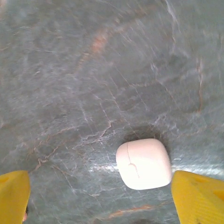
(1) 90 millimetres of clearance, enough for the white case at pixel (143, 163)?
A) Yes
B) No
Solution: A
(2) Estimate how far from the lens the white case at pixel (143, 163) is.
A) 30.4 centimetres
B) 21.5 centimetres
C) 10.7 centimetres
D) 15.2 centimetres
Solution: D
